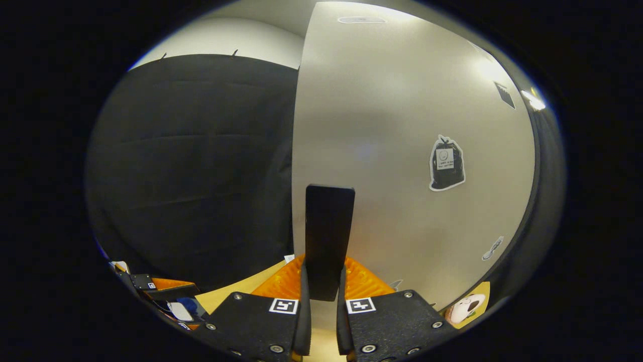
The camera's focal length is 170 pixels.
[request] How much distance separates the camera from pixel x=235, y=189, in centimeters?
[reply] Roughly 58.2 cm.
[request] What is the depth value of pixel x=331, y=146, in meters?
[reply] It's roughly 0.141 m from the lens.
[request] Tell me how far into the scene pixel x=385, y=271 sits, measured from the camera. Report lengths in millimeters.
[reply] It's 139 mm away.
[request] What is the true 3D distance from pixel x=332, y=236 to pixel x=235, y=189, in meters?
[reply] approx 0.591 m
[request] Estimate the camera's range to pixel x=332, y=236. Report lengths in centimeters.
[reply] 11.2 cm, roughly.
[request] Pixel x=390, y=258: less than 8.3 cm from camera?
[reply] No.
